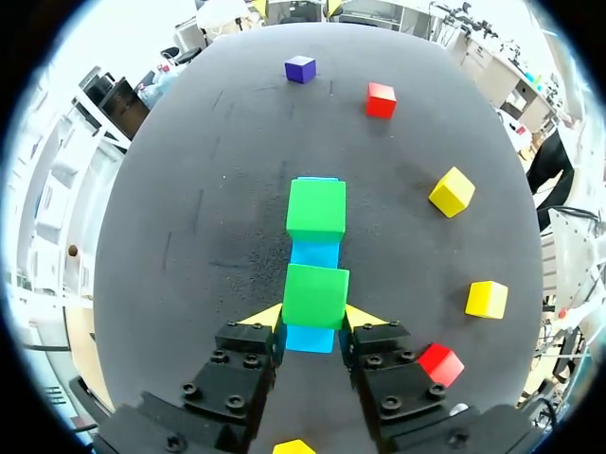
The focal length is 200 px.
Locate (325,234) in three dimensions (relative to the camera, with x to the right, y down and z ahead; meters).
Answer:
(0.007, 0.001, 0.106)

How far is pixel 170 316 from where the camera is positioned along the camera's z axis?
0.478 ft

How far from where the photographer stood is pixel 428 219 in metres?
0.161

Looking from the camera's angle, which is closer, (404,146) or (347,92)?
(404,146)

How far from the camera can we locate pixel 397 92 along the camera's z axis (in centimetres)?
21.1

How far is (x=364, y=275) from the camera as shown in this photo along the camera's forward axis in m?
0.152

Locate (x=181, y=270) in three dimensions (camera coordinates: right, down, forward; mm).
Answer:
(-124, 38, 157)

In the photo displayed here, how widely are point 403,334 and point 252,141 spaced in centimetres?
21.2

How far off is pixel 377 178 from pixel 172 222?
209 millimetres

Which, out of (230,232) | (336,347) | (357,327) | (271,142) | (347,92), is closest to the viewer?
(357,327)

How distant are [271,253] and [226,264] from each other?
41mm

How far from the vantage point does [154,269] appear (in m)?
0.158

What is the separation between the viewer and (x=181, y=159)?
0.630ft

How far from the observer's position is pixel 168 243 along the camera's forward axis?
16.5cm

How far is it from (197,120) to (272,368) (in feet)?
0.951

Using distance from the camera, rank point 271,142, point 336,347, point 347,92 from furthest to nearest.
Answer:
1. point 347,92
2. point 271,142
3. point 336,347

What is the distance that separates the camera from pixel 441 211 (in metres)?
0.163

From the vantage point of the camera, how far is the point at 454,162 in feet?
0.584

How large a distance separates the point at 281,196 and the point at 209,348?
15.4 centimetres

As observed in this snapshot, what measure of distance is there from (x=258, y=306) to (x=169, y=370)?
0.138m

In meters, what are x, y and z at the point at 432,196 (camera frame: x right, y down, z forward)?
(0.112, -0.033, 0.160)

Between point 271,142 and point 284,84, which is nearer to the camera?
point 271,142

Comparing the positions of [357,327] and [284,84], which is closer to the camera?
[357,327]
